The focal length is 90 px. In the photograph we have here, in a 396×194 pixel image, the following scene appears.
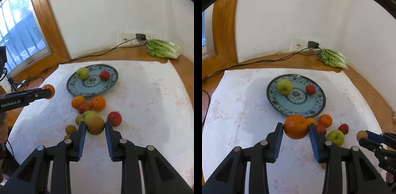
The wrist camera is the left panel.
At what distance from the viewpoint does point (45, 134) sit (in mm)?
207

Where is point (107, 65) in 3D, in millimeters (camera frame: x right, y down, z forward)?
(40, -118, 333)

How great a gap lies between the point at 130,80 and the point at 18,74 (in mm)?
789

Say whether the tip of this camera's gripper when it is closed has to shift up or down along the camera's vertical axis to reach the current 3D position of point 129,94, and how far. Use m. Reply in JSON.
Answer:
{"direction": "up", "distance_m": 0.049}

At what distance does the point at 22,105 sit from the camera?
0.103 metres

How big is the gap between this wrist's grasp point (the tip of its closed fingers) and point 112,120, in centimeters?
5.6

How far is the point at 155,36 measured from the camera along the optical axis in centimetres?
45.7

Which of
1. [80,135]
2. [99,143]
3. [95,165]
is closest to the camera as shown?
[80,135]

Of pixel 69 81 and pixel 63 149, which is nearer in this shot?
pixel 63 149

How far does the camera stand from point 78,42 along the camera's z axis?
0.484 metres

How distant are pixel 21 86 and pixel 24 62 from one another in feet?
0.747

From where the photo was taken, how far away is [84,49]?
52.4 centimetres

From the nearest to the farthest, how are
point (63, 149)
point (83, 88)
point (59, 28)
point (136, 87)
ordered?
1. point (63, 149)
2. point (136, 87)
3. point (83, 88)
4. point (59, 28)

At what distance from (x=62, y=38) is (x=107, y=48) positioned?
280 millimetres

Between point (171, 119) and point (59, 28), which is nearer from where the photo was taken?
point (171, 119)

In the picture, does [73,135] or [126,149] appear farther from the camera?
[73,135]

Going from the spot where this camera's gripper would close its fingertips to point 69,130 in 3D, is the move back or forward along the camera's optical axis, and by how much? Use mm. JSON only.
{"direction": "forward", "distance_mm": 55}

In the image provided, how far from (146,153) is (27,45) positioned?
1033 mm

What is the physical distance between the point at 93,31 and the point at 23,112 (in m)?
0.558

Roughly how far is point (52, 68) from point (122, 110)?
0.516 m

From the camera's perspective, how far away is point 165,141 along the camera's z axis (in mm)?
133

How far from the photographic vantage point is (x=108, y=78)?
29.7 centimetres

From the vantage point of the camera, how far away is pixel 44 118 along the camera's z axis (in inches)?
9.76

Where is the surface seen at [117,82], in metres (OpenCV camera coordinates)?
(0.065, -0.047, 0.284)

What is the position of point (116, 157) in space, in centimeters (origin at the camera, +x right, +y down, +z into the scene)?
(1.7, 4.9, 6.3)

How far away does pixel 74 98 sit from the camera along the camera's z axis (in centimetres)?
23.3

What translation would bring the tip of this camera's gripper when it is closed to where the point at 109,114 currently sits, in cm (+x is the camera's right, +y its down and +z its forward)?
(2.6, -0.6, 5.7)
